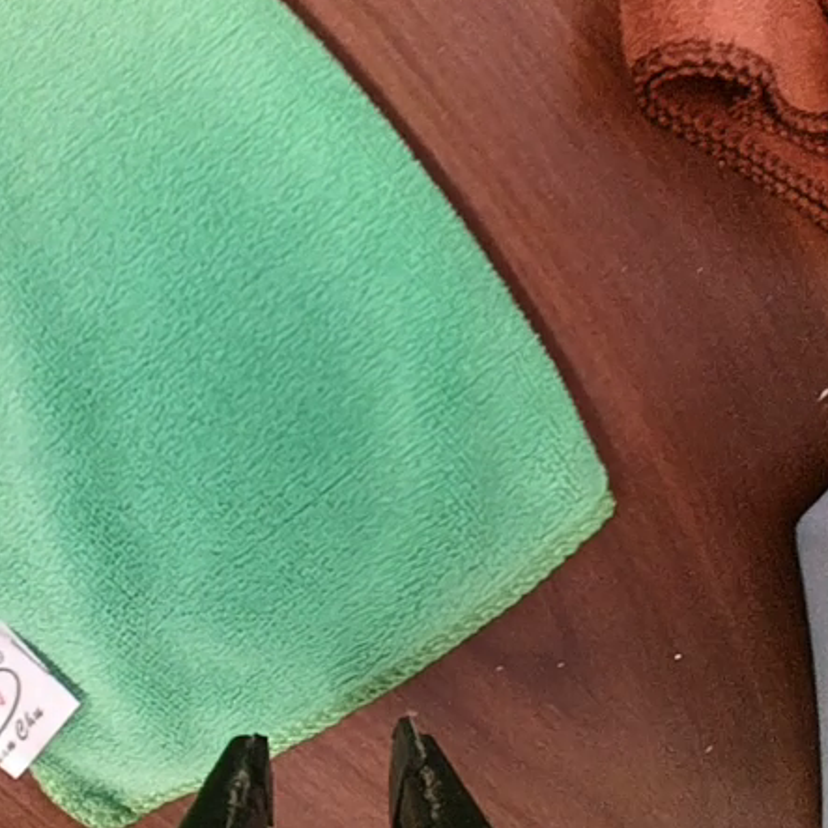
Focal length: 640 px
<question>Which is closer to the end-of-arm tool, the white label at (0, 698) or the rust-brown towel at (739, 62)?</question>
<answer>The white label.</answer>
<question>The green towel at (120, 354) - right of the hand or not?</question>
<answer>No.</answer>
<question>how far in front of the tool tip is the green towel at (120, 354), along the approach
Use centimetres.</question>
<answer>5.0 cm.</answer>
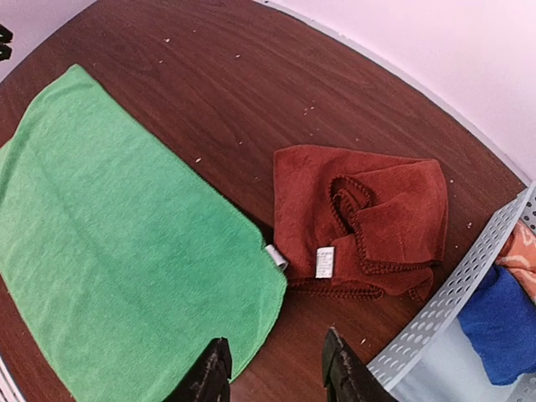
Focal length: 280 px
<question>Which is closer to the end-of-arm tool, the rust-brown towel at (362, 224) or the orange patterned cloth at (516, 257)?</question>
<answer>The rust-brown towel.</answer>
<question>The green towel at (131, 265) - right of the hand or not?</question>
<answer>No.</answer>
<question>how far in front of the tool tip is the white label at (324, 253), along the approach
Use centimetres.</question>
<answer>12.4 cm.</answer>
